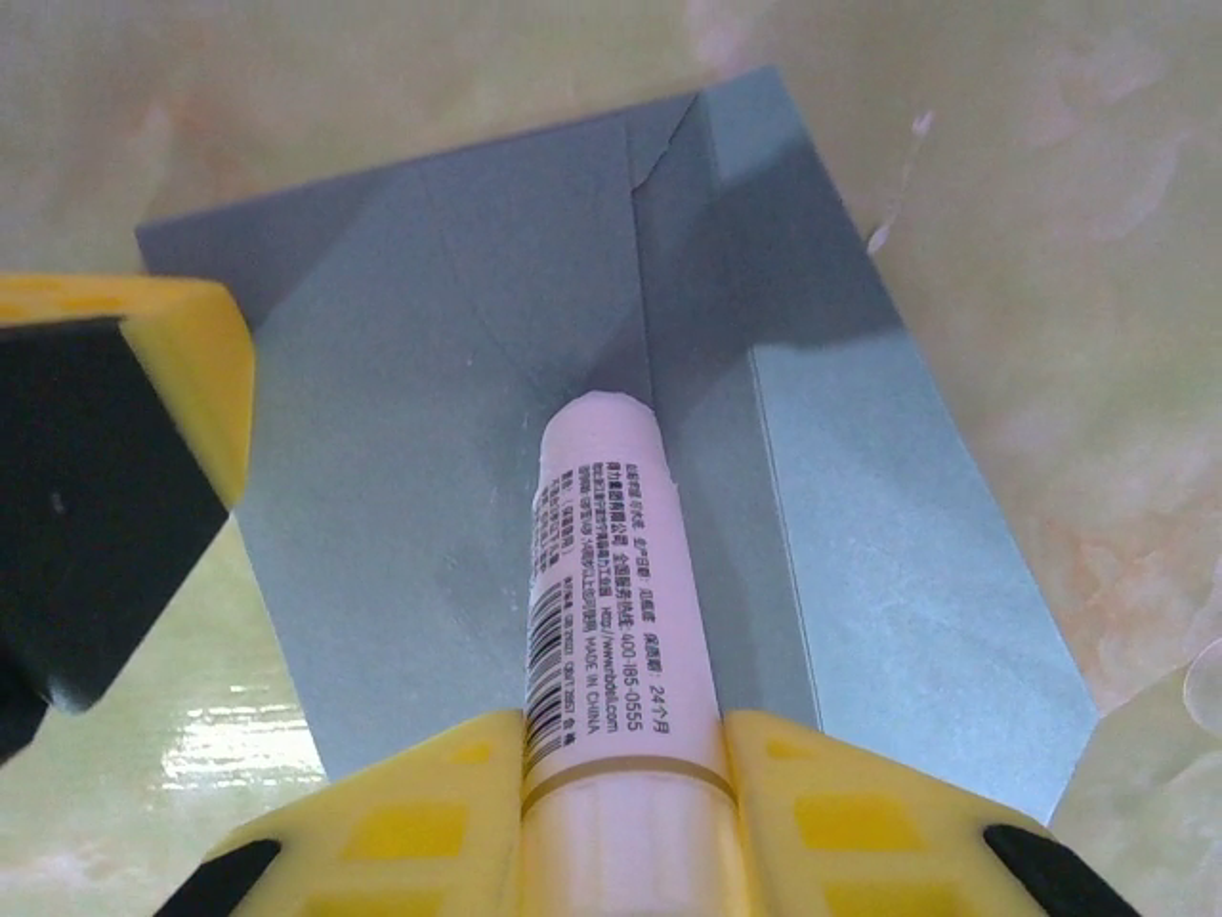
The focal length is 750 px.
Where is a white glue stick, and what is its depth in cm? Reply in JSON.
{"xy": [631, 831], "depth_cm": 6.4}
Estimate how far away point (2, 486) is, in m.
0.091
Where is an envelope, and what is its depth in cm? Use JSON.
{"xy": [663, 253], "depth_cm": 14.5}
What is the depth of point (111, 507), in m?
0.104
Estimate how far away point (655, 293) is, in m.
0.146
